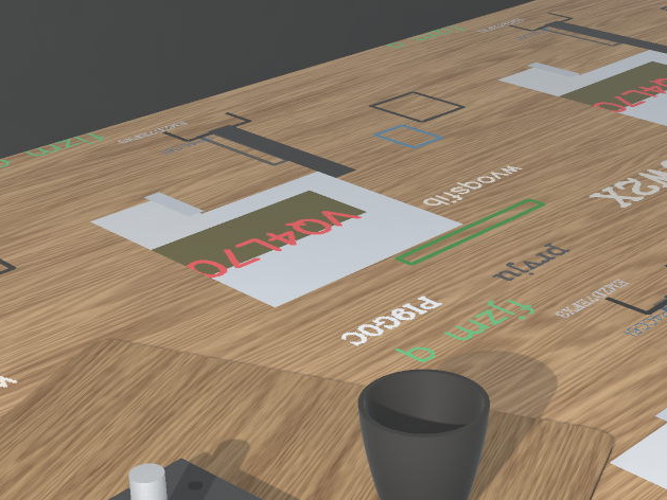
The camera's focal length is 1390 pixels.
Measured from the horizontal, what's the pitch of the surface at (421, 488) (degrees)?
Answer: 78
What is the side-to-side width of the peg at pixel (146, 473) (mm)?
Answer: 12
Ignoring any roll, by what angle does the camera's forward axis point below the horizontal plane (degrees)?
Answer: 25
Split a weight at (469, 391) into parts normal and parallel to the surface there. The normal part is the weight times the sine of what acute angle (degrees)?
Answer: 5
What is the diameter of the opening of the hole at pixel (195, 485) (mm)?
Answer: 6
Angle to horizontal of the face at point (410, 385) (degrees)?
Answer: 86
